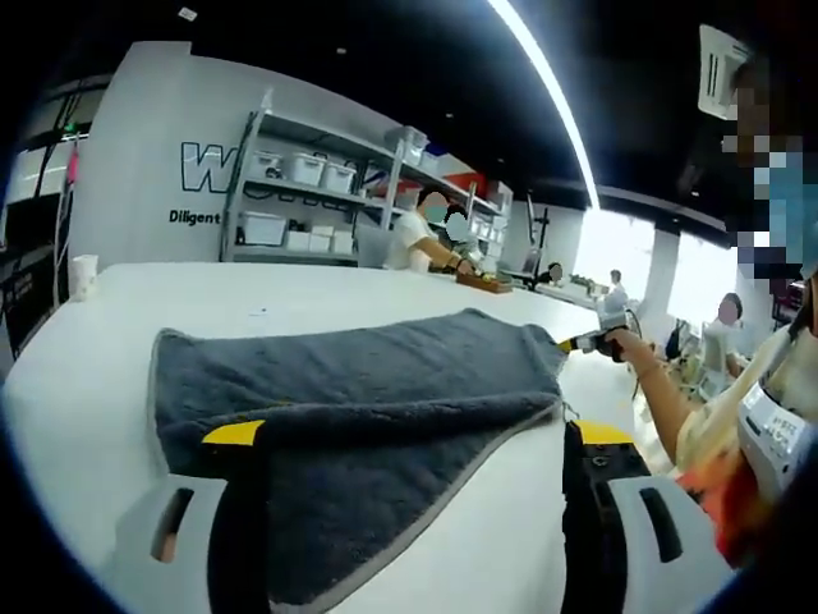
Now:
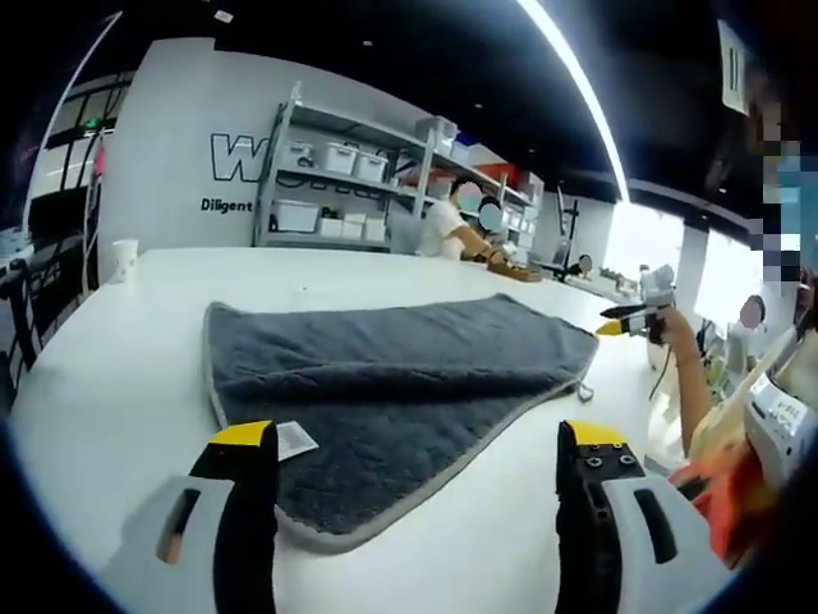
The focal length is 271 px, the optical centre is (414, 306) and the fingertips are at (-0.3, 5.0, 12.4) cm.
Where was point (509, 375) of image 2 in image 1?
[482, 407]
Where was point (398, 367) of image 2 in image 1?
[355, 408]
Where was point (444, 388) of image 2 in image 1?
[409, 428]
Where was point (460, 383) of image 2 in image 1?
[427, 421]
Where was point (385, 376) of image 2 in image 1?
[341, 419]
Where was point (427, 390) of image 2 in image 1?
[390, 432]
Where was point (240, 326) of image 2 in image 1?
[191, 356]
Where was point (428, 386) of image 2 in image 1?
[391, 428]
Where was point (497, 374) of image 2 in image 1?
[468, 407]
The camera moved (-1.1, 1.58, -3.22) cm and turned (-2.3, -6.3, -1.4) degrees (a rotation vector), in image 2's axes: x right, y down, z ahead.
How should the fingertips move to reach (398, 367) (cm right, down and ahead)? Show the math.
Same point in image 1: (355, 408)
Lens distortion: too large to triangulate
Estimated depth: about 23.3 cm
Right of the camera: about -1.5 cm
Down from the camera: about 5.4 cm
Offset = (right, down, depth) - fingertips = (-1.5, 5.4, 23.3) - (-0.3, 5.0, 12.4) = (-1.2, 0.4, 10.9) cm
Between the fingers? no
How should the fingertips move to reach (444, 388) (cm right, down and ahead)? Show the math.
Same point in image 1: (409, 428)
Lens distortion: too large to triangulate
Estimated depth: about 23.9 cm
Right of the camera: about 2.7 cm
Down from the camera: about 7.5 cm
Offset = (right, down, depth) - fingertips = (2.7, 7.5, 23.9) - (-0.3, 5.0, 12.4) = (3.0, 2.5, 11.5) cm
Between the fingers? no
